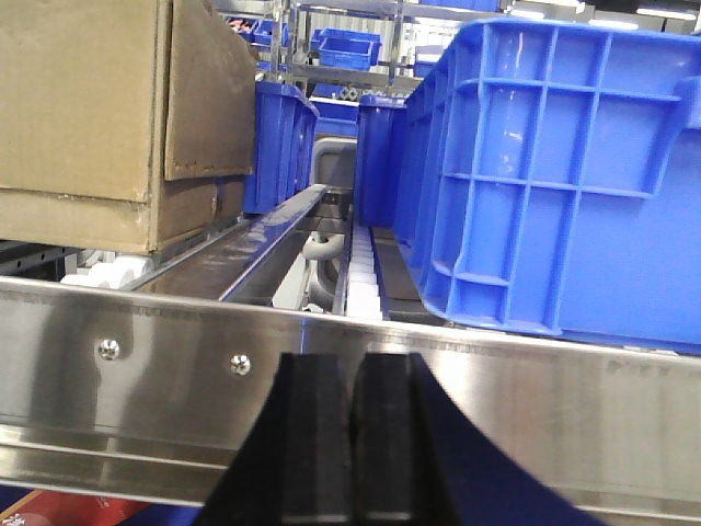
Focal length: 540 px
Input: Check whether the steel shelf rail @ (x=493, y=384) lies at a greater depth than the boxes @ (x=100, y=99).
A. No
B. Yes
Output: A
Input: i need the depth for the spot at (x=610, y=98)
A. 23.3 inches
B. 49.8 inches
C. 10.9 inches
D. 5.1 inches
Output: C
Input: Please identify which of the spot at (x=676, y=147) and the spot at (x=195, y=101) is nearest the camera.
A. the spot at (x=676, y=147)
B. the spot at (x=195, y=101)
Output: A
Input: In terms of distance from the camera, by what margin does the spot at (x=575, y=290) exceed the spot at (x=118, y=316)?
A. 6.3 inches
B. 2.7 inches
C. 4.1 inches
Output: B
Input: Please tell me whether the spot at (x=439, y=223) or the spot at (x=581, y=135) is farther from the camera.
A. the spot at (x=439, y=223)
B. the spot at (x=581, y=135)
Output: A
